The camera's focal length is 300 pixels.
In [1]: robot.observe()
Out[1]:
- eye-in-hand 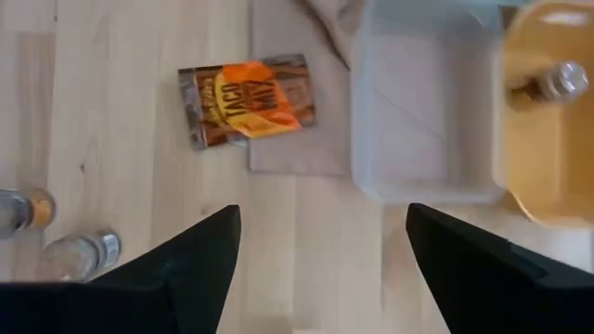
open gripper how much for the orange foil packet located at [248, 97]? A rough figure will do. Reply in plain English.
Around 7 cm, I'd say.
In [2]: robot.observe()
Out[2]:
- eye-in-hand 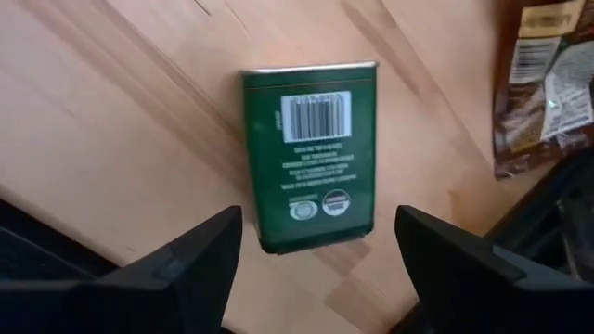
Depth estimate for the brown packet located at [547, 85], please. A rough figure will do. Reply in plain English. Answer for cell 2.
Roughly 17 cm from the viewpoint.
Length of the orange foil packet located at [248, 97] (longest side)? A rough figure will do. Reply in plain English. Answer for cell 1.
My estimate is 13 cm.
